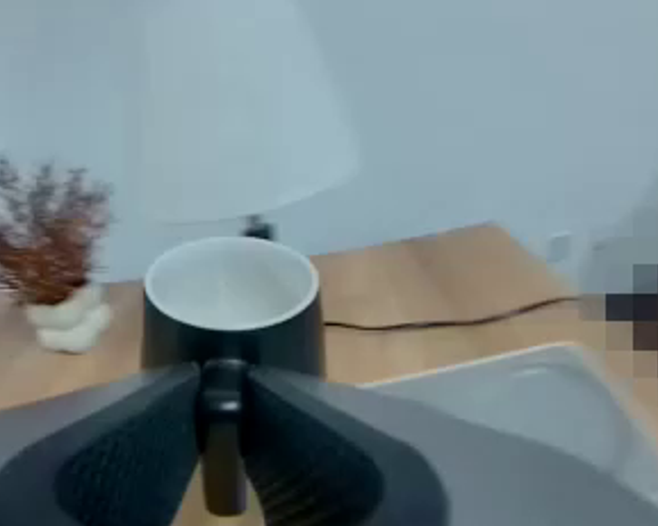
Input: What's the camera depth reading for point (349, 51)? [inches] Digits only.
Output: 31.0
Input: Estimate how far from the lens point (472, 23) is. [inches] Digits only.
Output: 32.0
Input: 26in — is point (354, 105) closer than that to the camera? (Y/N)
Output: N.
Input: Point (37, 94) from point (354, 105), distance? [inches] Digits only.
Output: 38.0
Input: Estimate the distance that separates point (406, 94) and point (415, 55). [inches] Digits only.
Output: 4.3
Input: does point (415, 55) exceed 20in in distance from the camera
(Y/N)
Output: Y.
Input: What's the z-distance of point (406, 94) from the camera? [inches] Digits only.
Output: 32.7
